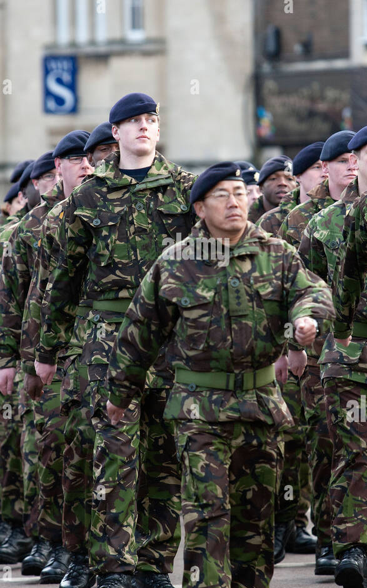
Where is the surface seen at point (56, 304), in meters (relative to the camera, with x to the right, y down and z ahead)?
(-0.64, 0.06, 16.33)

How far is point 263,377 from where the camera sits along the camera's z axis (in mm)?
13727

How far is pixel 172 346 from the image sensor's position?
45.8 ft

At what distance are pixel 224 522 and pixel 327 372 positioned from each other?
12.8ft

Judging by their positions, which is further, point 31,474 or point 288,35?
point 288,35

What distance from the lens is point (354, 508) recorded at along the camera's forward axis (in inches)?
657

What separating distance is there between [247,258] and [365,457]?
331 centimetres

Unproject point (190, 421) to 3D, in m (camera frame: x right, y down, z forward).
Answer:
(0.03, 0.54, 13.54)

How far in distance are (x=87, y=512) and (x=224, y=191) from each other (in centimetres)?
324

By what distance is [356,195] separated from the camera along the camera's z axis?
699 inches

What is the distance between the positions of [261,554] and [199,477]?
45 cm

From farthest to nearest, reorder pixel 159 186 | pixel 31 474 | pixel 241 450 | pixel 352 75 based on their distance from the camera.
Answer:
1. pixel 352 75
2. pixel 31 474
3. pixel 159 186
4. pixel 241 450

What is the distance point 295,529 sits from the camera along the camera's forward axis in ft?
65.4

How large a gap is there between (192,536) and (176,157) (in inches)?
1750

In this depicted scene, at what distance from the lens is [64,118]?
6059 cm

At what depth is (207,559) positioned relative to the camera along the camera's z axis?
519 inches

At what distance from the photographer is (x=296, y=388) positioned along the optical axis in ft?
65.6

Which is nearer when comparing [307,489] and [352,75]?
[307,489]

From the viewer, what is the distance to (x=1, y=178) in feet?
205

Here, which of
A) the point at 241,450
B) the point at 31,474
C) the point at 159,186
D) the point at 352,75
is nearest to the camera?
the point at 241,450

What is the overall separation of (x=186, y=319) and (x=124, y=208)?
228 centimetres

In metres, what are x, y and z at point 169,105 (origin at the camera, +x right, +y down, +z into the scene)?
(-0.25, -3.39, 58.02)

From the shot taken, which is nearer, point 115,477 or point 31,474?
point 115,477
